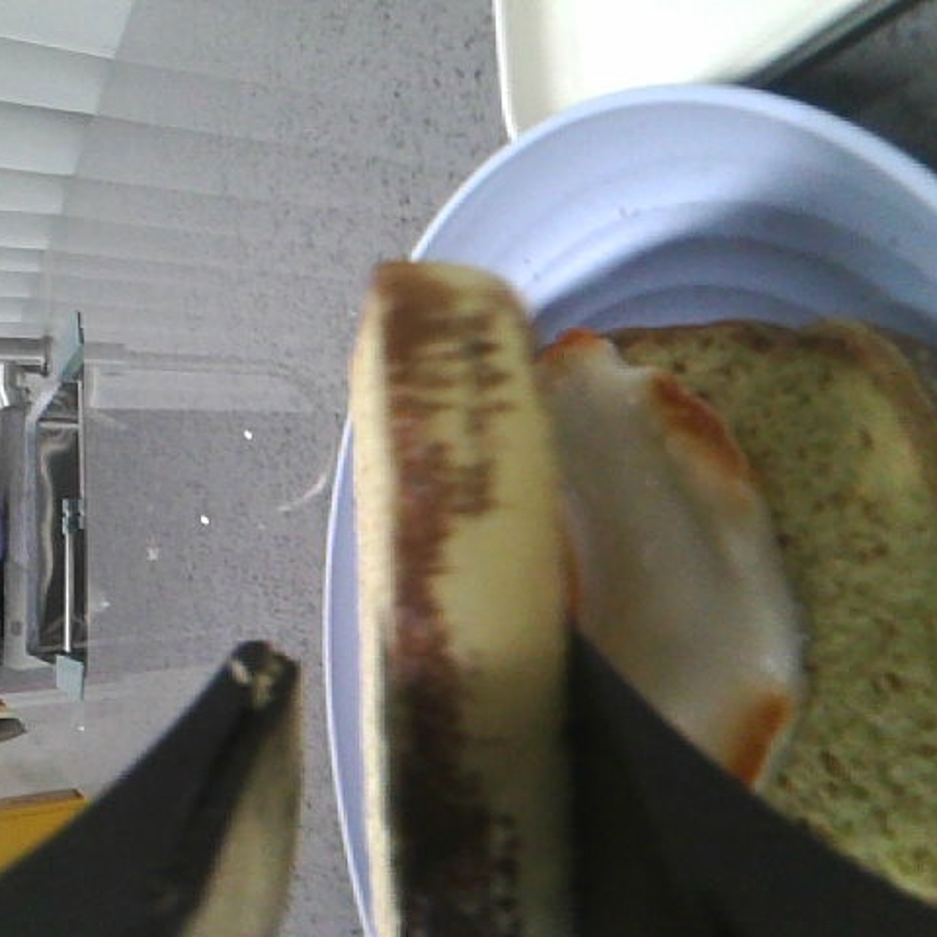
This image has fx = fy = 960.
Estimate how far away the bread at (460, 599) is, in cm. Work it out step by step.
Real size ≈ 2.1 cm
Edge pixels: (359, 604), (562, 596)
Apparent size = sqrt((562 - 359)^2 + (604 - 596)^2) = 203 px
Depth = focal length * real size / apparent size = 960 * 2.1 / 203 = 9.9 cm
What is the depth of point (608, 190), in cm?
18.6
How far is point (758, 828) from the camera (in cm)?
7.3
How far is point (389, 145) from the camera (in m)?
0.324
